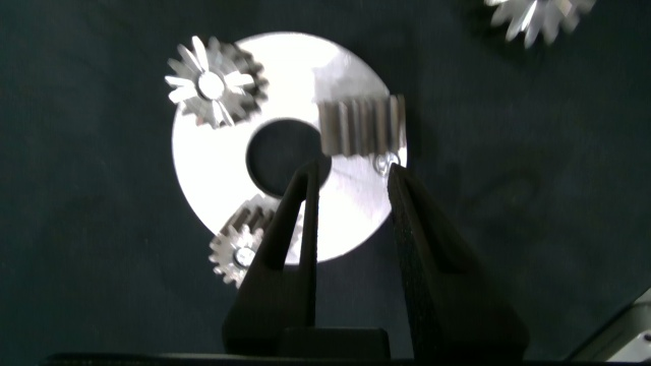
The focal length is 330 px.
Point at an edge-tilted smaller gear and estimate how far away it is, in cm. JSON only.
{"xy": [216, 81], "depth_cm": 15.2}
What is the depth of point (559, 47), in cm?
17.8
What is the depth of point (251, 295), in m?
0.072
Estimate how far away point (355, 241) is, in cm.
20.7
